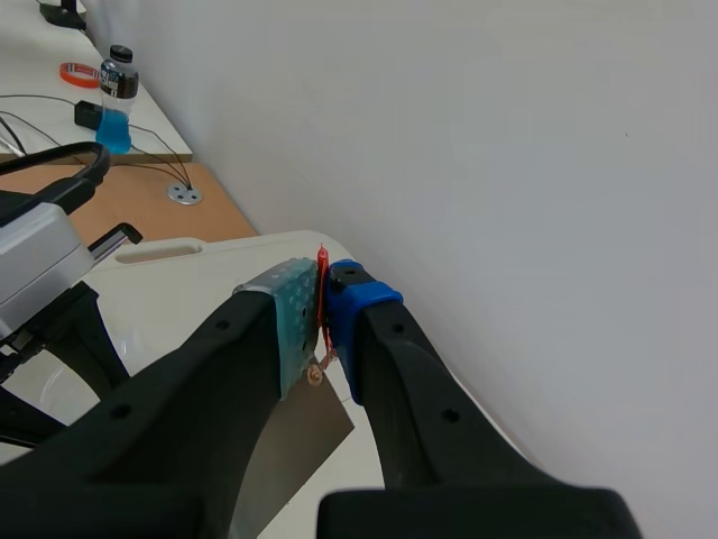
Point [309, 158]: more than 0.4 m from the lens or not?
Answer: yes
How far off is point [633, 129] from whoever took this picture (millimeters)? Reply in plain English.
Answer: Along the camera's viewing axis, point [633, 129] is 469 mm out.
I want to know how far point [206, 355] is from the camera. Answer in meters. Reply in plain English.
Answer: Point [206, 355] sits 0.077 m from the camera.
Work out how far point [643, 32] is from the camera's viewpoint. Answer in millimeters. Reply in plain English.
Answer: From where the picture was taken, point [643, 32] is about 446 mm away.
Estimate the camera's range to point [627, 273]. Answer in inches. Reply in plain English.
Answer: In this image, the depth of point [627, 273] is roughly 19.7 in.
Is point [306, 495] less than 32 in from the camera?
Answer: yes
